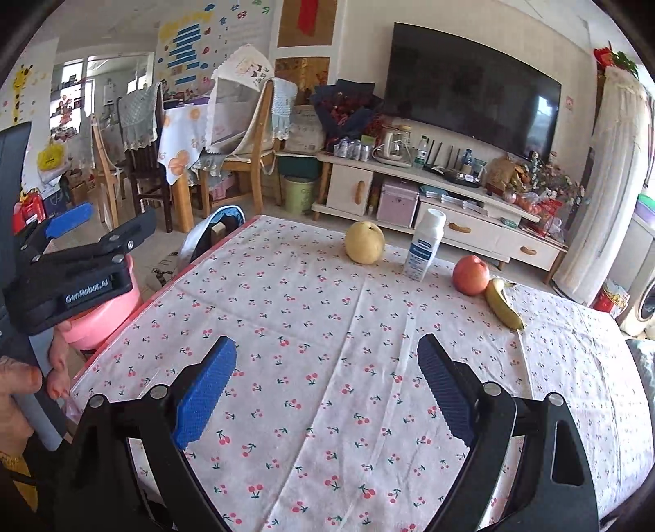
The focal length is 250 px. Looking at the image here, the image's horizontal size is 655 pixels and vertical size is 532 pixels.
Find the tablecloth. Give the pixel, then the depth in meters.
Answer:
[328, 294], 0.410 meters

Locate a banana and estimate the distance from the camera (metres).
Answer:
(503, 305), 0.386 metres

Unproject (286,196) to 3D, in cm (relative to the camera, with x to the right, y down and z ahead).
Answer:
(-29.3, -51.6, 167.8)

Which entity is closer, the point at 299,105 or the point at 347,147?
the point at 347,147

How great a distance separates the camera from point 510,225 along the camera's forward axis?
1.26m

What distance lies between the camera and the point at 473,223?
4.326 ft

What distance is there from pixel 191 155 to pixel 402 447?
1.50 metres

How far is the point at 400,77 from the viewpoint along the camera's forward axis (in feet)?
3.89

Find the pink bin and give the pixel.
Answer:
[102, 311]

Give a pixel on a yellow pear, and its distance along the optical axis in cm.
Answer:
[364,241], 46.0 cm

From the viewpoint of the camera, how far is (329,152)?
1.43 metres

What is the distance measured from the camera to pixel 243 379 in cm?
26.7

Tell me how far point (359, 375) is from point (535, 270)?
6.248ft

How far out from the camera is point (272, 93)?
3.448 feet

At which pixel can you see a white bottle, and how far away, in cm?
(423,245), 42.8 cm

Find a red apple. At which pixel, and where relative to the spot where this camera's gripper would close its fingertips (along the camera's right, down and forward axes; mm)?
[470, 275], offset (267, -28, 297)

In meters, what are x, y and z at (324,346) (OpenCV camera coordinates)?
(-0.006, 0.100, 0.326)

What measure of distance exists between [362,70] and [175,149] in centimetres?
125.3

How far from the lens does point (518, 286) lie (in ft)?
1.57

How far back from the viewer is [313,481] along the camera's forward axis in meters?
0.18

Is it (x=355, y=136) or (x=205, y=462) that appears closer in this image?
(x=205, y=462)

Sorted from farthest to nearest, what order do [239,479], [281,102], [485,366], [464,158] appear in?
[464,158] > [281,102] > [485,366] > [239,479]

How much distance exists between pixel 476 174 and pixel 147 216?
1.75 m
